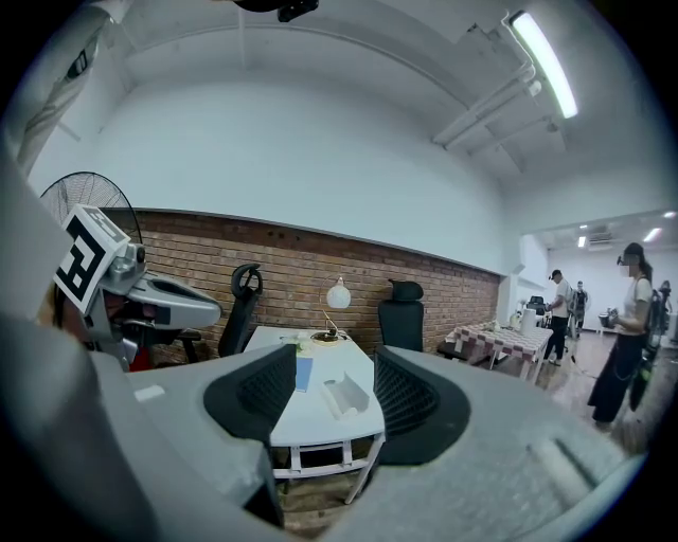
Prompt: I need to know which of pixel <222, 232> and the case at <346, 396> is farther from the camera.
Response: Pixel <222, 232> is deeper.

